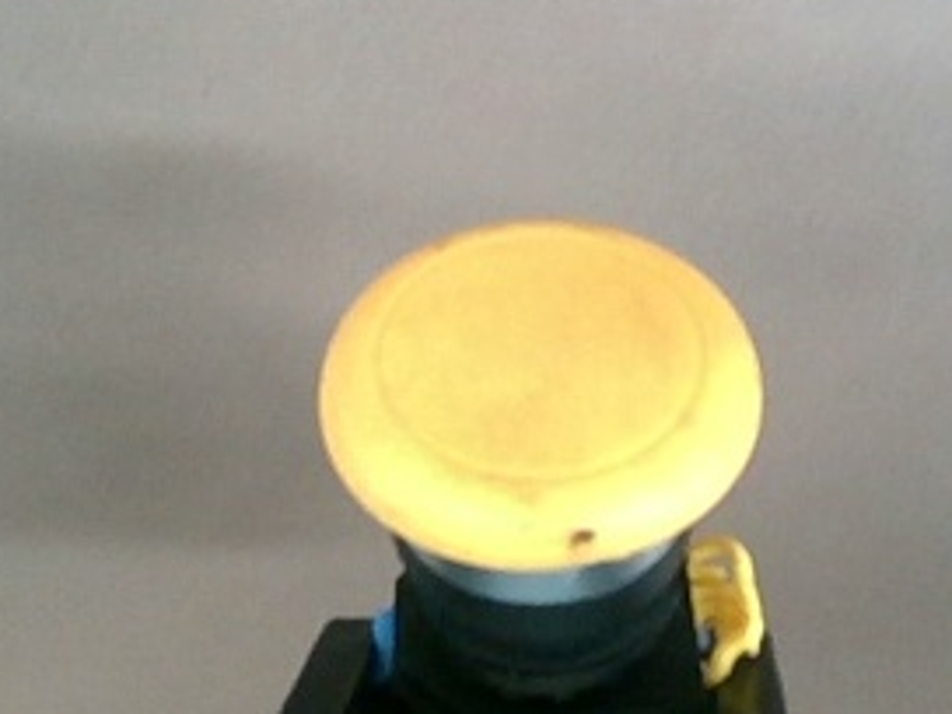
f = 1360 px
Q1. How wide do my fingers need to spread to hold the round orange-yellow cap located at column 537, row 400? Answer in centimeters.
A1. About 3.9 cm, judging by the image.

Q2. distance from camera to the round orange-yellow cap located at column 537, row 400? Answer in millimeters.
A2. Close to 118 mm.

